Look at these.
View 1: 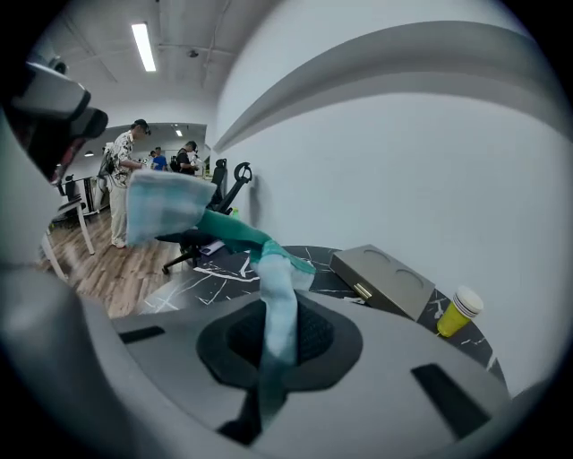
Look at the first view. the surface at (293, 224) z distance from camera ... 85 centimetres
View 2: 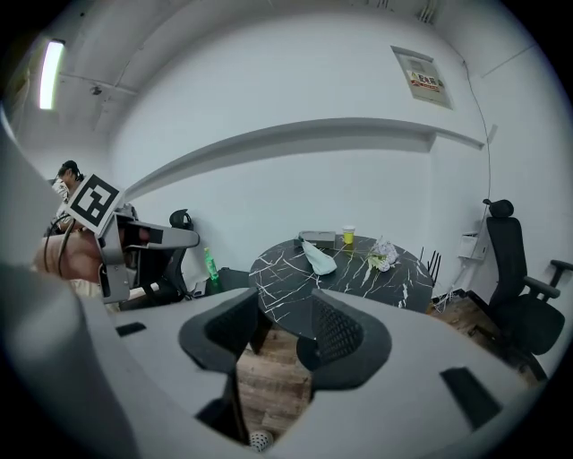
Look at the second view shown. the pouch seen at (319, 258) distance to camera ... 52 centimetres
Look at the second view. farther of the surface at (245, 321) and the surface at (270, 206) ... the surface at (270, 206)
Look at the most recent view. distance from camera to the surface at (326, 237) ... 80 centimetres
